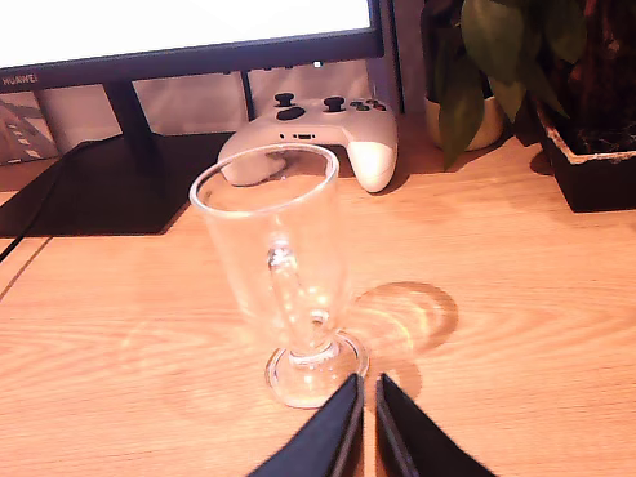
Is the camera closer to the potted plant at (x=583, y=47) than to point (x=466, y=63)? Reply YES or NO.
YES

Is the camera closer to point (x=23, y=458) than to point (x=574, y=476)? Reply YES or NO.
NO

Compute the depth of point (x=566, y=106) in camera coordinates. Round it. Tell me briefly.
Seen from the camera, point (x=566, y=106) lies at a depth of 0.43 m.

what is distance between point (x=477, y=120) and the potted plant at (x=583, y=47)
Round it. Tell me briefly.
A string stretched from point (x=477, y=120) to the potted plant at (x=583, y=47) would measure 0.10 m.

How far back from the lens is point (x=479, y=214)? Round it. Tell me briefly.
The distance from the camera to point (x=479, y=214) is 0.41 m.

So how far away from us is point (x=156, y=241) in this picture? Round it. Tell me briefly.
Seen from the camera, point (x=156, y=241) lies at a depth of 0.46 m.

